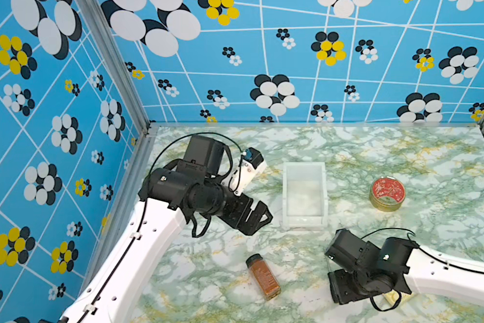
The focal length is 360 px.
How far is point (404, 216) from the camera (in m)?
1.002
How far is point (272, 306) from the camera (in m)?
0.849
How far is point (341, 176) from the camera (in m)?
1.089
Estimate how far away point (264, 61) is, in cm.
108.7
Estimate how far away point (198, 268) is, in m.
0.912
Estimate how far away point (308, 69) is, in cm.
110.4
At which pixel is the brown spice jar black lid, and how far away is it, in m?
(270, 289), 0.841 m
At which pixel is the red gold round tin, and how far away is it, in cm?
(387, 194), 100.4 cm
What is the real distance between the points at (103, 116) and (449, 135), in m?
1.085
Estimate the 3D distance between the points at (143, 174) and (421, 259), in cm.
86.0
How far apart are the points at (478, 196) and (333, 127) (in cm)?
49.1
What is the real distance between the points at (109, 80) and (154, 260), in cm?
77.8
